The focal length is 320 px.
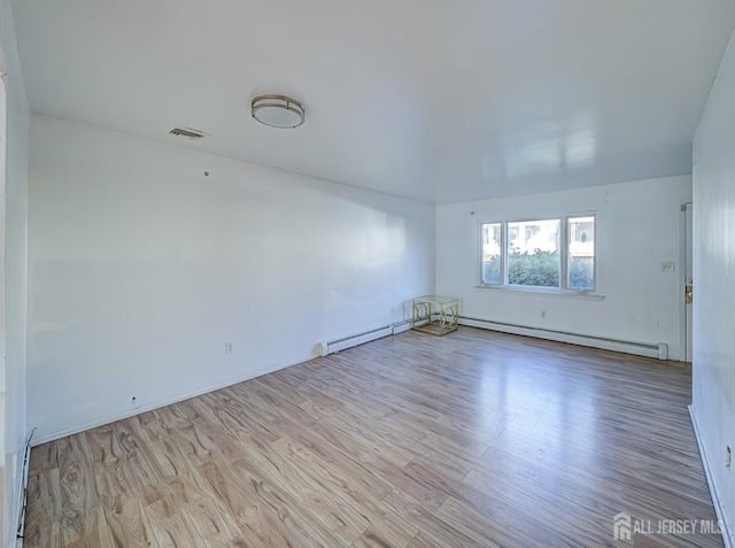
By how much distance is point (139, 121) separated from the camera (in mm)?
2377

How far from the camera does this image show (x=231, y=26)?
1378mm

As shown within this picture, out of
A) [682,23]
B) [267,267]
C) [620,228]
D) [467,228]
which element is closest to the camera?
[682,23]

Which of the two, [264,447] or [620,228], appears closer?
[264,447]

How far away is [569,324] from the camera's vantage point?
15.9ft

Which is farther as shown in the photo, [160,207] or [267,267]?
[267,267]

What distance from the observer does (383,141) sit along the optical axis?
2.79 m

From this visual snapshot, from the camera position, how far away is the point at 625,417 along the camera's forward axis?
2666 millimetres

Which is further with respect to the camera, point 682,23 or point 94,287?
point 94,287

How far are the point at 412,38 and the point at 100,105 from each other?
2.12 m

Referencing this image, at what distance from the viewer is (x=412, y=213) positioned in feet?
19.2

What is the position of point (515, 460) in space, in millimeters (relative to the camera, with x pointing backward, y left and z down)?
(-2143, -1001, 1262)

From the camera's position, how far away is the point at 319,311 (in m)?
4.25

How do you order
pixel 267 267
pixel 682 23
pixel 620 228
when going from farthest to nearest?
pixel 620 228, pixel 267 267, pixel 682 23

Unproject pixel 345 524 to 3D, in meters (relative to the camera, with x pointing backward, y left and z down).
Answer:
(-1.65, 0.12, 1.31)

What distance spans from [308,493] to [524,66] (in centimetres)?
267

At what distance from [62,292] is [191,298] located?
90 centimetres

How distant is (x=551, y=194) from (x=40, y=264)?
237 inches

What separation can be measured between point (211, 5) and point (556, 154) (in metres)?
3.13

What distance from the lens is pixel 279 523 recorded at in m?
1.67

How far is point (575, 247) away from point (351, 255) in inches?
134

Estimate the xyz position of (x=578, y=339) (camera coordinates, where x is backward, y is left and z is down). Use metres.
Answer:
(-4.73, -3.16, 0.98)

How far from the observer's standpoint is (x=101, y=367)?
2.57 metres
